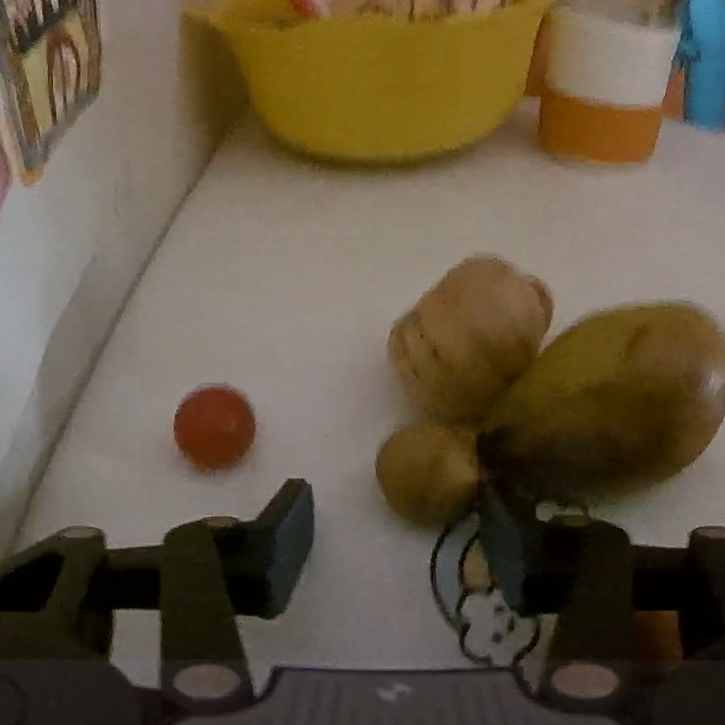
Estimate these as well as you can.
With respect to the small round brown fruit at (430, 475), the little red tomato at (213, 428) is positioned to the left in the frame.
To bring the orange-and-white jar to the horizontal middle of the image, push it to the left.
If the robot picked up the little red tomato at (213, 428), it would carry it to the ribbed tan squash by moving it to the right in the frame.
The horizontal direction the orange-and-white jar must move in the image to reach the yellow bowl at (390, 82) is left.
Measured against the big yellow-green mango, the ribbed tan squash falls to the left in the image.
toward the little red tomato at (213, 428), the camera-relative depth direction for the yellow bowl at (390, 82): closer
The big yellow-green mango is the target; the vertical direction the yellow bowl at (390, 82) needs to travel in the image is down.
